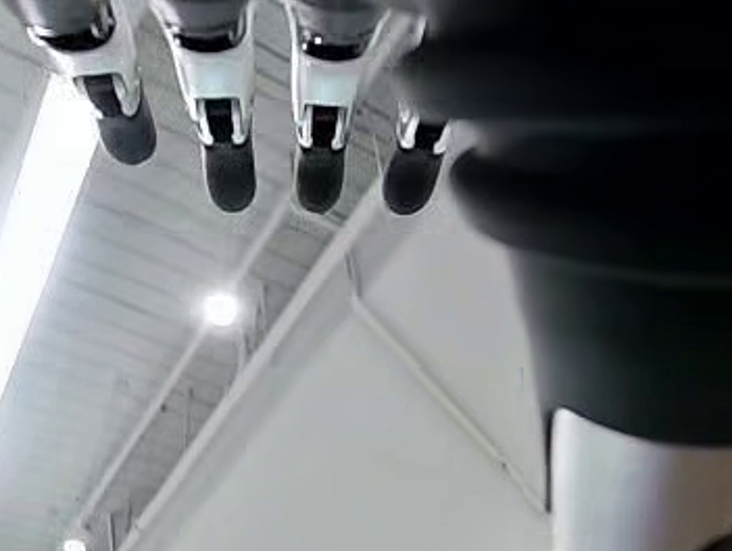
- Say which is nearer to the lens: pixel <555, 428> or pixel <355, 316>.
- pixel <555, 428>
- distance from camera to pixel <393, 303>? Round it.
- 2.17 metres
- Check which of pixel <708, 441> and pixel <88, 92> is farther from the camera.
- pixel <88, 92>
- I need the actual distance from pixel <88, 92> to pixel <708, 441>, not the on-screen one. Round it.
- 0.13 metres
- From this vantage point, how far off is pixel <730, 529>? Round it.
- 0.07 metres
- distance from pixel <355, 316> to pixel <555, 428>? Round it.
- 2.10 metres
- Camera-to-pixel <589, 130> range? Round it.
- 0.06 metres
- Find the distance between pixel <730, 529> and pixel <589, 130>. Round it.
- 0.04 metres
